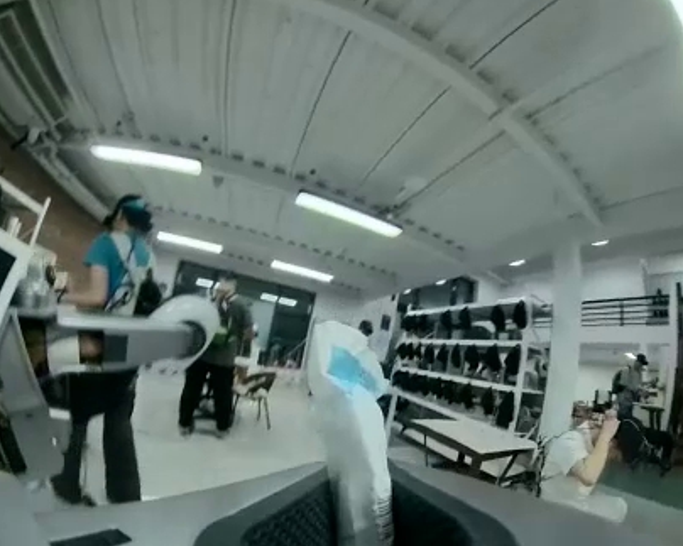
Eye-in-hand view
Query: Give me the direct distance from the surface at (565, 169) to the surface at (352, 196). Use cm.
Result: 216.7 cm.
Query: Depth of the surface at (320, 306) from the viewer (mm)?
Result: 5912 mm.
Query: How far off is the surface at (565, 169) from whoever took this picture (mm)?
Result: 1608 mm.
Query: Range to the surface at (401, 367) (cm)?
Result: 342.8 cm.
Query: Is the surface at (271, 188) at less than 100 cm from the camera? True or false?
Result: False.
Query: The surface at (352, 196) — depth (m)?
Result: 3.067 m.
